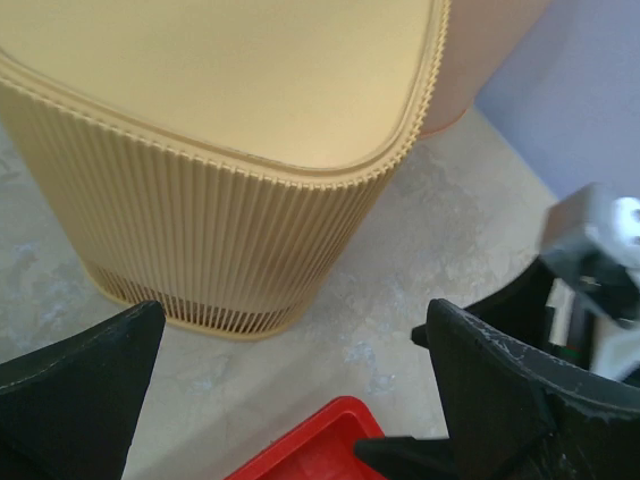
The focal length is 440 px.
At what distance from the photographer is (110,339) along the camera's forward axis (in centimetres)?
10.9

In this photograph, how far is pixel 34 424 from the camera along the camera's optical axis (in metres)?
0.080

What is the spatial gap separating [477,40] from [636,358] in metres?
0.340

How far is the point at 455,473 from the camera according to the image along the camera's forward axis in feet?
0.656

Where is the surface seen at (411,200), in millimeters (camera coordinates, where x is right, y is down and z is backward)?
(110, -48, -532)

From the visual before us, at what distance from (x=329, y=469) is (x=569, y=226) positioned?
0.338m

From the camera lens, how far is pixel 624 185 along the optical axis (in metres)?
0.550

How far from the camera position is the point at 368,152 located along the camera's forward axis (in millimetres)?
188

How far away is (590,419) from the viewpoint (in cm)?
6.1

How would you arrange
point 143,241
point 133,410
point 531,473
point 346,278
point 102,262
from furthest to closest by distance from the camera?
point 346,278 → point 102,262 → point 143,241 → point 133,410 → point 531,473

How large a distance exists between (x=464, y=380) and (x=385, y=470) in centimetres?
15.7

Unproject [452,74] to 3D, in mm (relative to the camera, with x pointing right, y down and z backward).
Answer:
(137, -172, -455)

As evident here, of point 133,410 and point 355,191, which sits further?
point 355,191

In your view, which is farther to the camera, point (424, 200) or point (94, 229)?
point (424, 200)

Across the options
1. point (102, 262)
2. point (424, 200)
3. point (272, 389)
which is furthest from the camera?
point (424, 200)

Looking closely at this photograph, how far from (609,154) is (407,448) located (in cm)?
50.0

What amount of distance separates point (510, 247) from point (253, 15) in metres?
0.449

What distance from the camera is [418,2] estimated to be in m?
0.225

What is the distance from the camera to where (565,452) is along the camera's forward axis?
67 millimetres

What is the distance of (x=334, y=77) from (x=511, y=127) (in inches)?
20.23

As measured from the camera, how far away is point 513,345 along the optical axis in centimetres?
10.1

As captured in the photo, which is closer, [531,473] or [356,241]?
[531,473]

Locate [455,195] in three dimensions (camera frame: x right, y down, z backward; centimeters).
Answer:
(16.9, -5.5, -55.0)
